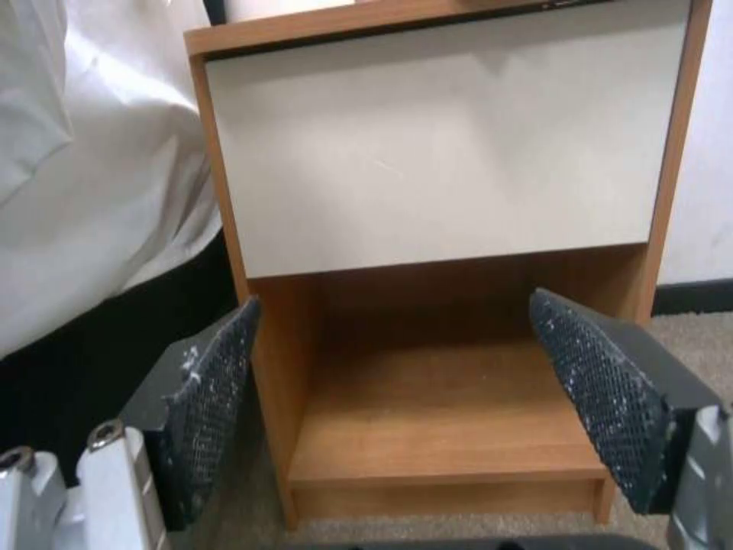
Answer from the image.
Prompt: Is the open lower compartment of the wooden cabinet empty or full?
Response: Empty

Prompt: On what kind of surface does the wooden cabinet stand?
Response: The cabinet stands on a speckled, carpet-like floor.

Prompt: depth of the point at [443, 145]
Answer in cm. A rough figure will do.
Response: 31 cm

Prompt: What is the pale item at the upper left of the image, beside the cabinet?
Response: Shiny, draped white material

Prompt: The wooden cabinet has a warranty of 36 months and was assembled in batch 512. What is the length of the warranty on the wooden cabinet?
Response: The warranty on the wooden cabinet is 36 months.

